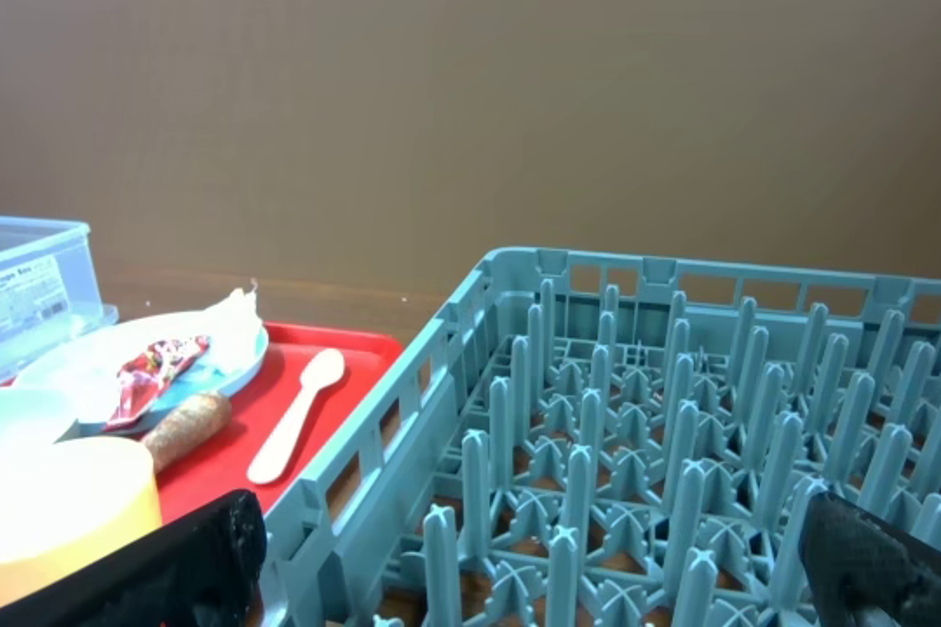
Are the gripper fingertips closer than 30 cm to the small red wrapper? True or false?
false

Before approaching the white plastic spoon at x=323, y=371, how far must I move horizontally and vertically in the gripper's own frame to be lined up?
left by 18.0 cm; down by 17.3 cm

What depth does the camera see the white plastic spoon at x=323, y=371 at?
~47.7 cm

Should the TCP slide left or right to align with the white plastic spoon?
left

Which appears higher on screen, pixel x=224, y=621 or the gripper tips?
the gripper tips

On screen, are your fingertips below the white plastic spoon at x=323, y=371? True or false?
true

